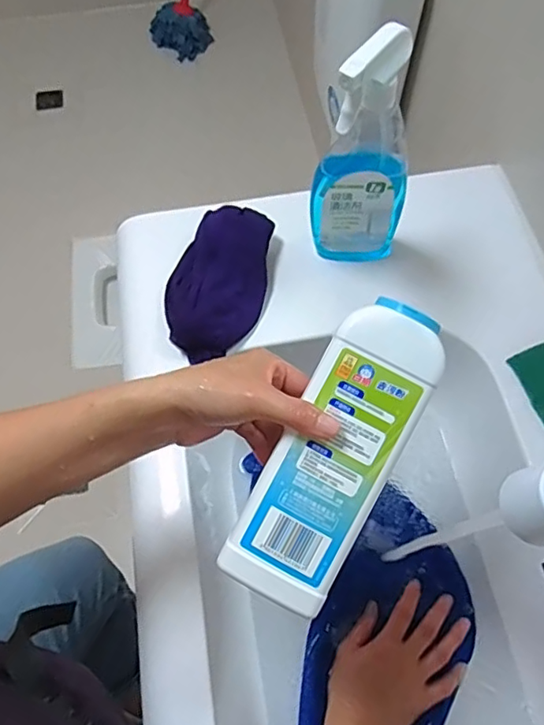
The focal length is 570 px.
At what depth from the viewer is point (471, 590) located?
0.617 meters

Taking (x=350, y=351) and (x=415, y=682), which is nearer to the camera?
(x=350, y=351)

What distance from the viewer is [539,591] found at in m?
0.544

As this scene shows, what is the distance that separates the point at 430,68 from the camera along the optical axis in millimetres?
861

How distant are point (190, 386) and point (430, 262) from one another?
400 mm

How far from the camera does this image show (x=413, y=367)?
14.76 inches

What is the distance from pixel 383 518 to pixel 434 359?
0.317 m

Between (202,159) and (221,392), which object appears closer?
(221,392)

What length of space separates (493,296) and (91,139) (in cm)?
194.4

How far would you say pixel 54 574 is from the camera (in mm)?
711

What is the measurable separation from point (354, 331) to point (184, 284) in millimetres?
290

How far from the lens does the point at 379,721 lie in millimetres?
540

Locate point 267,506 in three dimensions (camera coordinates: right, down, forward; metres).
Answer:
(-0.003, 0.096, 0.383)

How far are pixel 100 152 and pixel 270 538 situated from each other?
7.065 ft

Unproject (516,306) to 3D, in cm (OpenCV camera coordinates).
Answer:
(26.9, -6.2, 63.1)

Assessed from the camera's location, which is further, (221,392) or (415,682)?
(415,682)

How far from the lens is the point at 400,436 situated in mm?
376

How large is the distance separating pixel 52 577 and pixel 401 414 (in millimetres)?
535

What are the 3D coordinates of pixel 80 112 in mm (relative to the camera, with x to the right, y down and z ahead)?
(-695, -910, 2093)

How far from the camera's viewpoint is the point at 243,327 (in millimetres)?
611

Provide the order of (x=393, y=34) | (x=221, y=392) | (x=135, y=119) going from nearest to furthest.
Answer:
(x=221, y=392), (x=393, y=34), (x=135, y=119)

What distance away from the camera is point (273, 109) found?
2348 millimetres

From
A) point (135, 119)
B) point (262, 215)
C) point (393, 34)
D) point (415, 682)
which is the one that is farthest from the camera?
point (135, 119)
